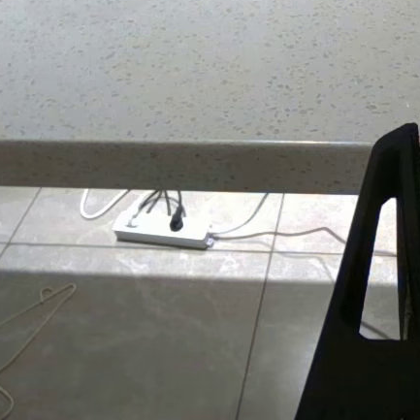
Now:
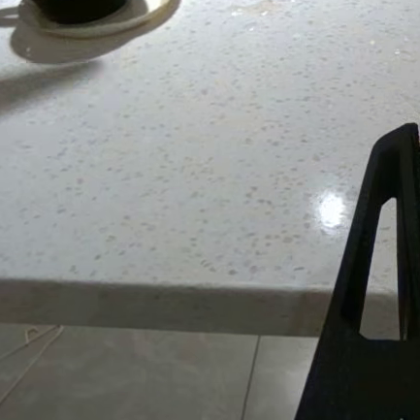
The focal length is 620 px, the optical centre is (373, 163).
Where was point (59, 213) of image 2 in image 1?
[113, 97]
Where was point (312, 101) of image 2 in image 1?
[321, 16]
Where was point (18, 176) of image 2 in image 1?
[76, 71]
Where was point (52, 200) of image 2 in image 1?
[107, 88]
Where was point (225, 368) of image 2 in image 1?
[231, 321]
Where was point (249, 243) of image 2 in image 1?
[273, 114]
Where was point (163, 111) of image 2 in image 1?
[194, 24]
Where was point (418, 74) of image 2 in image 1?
out of view
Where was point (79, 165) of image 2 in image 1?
[126, 63]
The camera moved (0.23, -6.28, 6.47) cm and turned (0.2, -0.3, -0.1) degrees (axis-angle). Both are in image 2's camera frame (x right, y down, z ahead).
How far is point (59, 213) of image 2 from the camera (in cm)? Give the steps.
Match in image 1: (113, 97)
Lens distortion: small
Without the rotation = (113, 97) rotated by (-0.2, 0.3, 0.1) degrees = (117, 99)
Shift in y = 99 − 213 = -114 px
Pixels from centre = 99 − 163 = -64 px
Depth = (focal length × move down − pixels from centre × move ahead) / shift = (620 × (-6.28) − (-64) × 6.47) / (-114) = (-3893.6 − (-414.08)) / (-114) = -3479.52 / (-114) = 30.5 cm
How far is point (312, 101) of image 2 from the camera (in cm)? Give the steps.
Match in image 1: (321, 16)
Lens distortion: small
Without the rotation = (321, 16) rotated by (-0.2, 0.3, 0.1) degrees = (325, 18)
Shift in y = 18 − 101 = -83 px
Pixels from centre = 18 − 163 = -145 px
Depth = (focal length × move down − pixels from centre × move ahead) / shift = (620 × (-6.28) − (-145) × 6.47) / (-83) = (-3893.6 − (-938.15)) / (-83) = -2955.45 / (-83) = 35.6 cm
